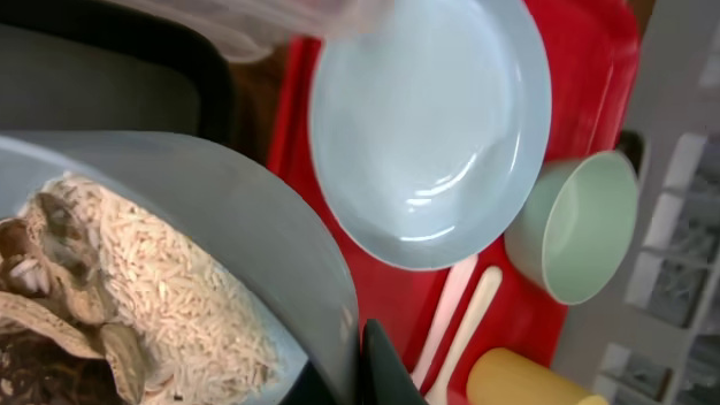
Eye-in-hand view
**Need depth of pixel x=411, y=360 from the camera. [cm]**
28.4 cm

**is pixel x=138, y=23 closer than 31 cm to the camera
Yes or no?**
Yes

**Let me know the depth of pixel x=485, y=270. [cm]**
29.9 cm

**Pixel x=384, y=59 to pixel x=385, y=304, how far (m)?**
0.161 m

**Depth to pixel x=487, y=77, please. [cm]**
25.8 cm

